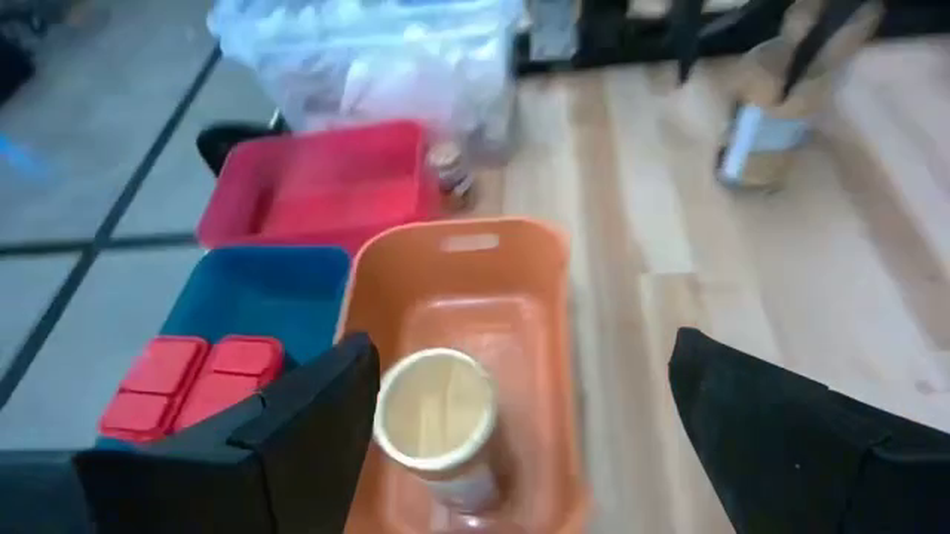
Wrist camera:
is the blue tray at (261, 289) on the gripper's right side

no

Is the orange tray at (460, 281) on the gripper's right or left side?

left

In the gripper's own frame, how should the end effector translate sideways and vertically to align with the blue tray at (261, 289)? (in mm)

left by 198mm; down by 100mm

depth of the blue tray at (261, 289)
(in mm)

411mm

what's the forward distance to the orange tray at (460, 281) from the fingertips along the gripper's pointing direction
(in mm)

258mm

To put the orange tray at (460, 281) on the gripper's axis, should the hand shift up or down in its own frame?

down

